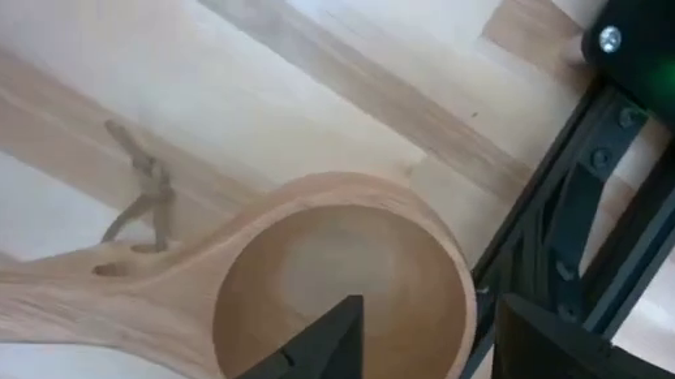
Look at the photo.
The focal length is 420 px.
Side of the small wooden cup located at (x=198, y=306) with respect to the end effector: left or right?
left

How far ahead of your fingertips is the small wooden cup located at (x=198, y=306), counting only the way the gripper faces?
around 0.6 in

